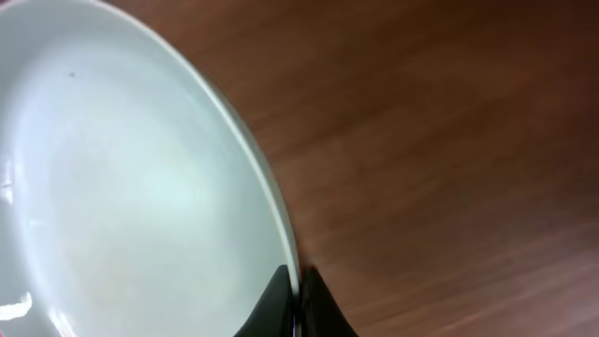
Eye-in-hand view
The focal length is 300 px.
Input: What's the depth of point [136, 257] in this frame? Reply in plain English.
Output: In camera coordinates, point [136, 257] has a depth of 134 mm.
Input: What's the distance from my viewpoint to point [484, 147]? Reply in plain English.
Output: The camera is separated from point [484, 147] by 306 mm.
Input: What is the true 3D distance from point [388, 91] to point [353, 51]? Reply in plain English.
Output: Point [388, 91] and point [353, 51] are 64 mm apart.
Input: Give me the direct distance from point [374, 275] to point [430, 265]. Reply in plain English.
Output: The direct distance between point [374, 275] and point [430, 265] works out to 55 mm.
